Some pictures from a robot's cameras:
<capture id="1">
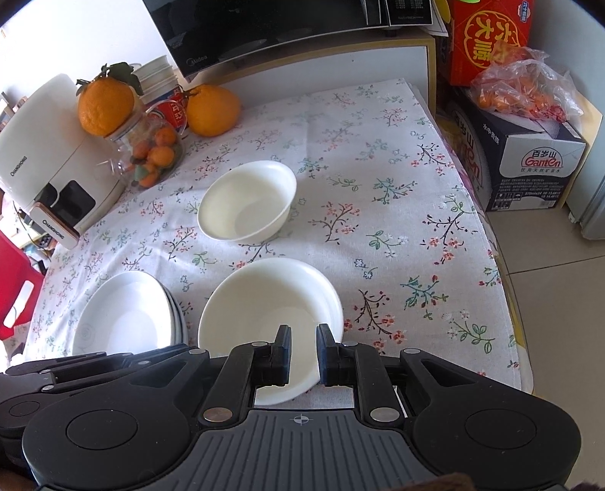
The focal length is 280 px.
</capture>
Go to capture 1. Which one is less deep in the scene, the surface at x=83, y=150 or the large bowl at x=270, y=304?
The large bowl at x=270, y=304

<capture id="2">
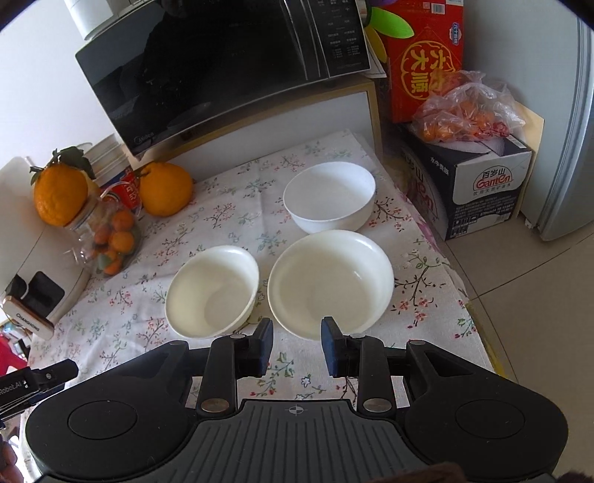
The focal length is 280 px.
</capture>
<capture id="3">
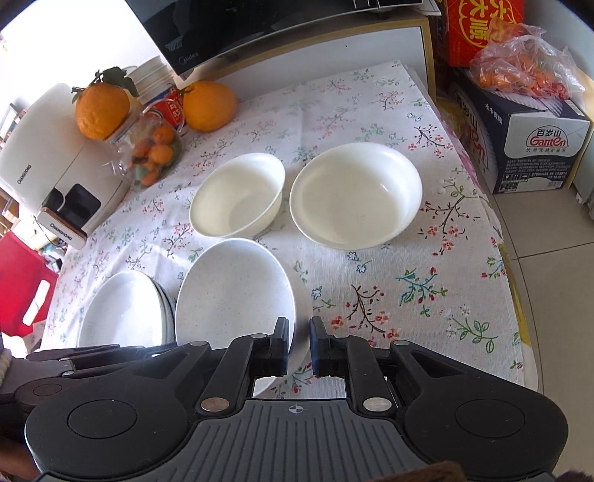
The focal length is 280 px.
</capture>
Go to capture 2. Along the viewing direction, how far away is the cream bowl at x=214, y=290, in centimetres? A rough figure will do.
Around 32 cm

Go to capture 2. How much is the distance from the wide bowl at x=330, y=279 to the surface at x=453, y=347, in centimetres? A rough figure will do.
Around 14 cm

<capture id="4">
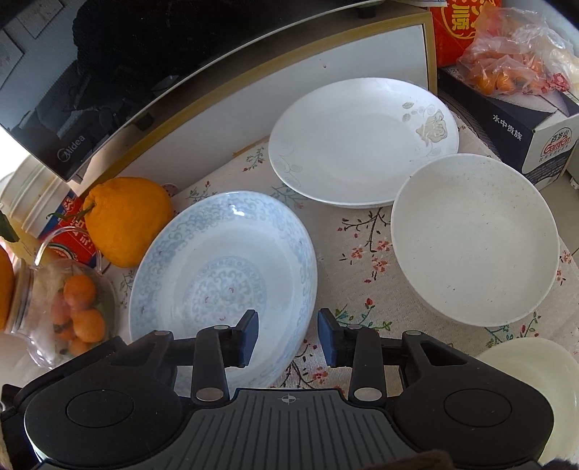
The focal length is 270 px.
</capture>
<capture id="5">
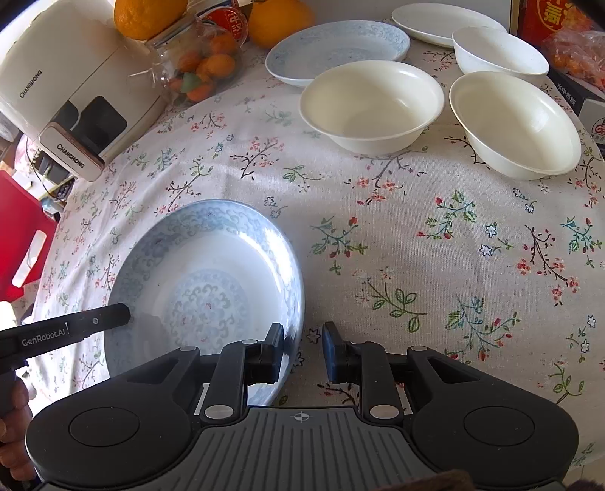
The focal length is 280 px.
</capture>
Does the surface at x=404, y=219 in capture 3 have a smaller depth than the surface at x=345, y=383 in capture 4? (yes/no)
No

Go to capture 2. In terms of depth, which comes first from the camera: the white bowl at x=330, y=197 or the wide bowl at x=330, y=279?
The wide bowl

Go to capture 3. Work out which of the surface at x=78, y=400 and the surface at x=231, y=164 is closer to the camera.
The surface at x=78, y=400

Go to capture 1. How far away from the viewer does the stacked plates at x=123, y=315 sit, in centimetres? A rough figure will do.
Around 27 cm

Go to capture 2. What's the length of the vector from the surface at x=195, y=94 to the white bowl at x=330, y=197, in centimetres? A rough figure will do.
Around 27 cm

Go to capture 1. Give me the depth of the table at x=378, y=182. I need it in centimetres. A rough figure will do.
Around 31 cm

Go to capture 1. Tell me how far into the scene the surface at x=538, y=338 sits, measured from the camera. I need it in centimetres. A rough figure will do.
Around 41 cm

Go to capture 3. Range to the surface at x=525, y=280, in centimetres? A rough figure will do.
Around 42 cm

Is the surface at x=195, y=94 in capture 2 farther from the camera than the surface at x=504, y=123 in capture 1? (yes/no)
No

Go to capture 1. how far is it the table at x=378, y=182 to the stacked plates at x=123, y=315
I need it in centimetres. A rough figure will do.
Around 33 cm

